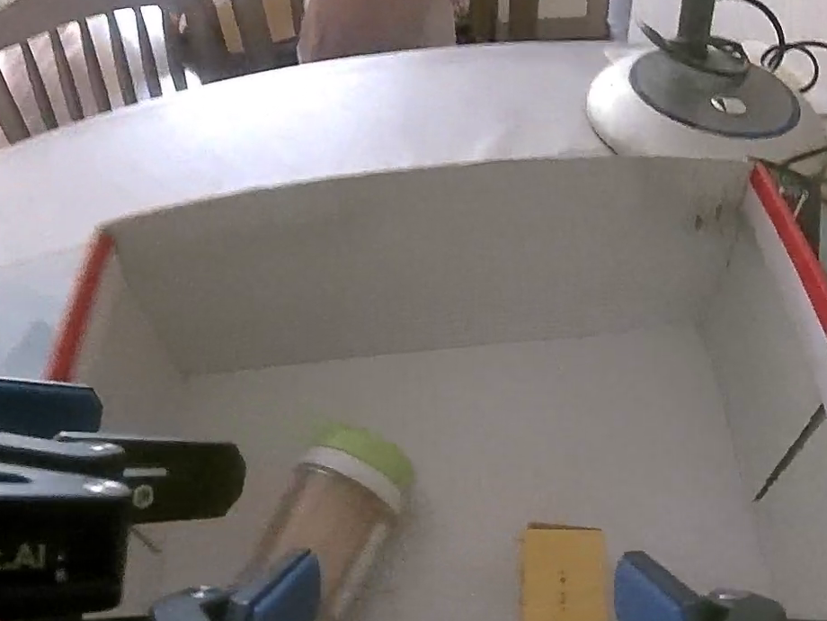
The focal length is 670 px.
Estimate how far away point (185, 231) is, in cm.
25.0
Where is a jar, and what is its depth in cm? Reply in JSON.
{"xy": [342, 505], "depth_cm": 24.2}
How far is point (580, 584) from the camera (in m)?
0.227
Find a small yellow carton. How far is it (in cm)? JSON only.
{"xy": [562, 562], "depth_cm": 23.2}
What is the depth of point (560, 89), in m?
0.460
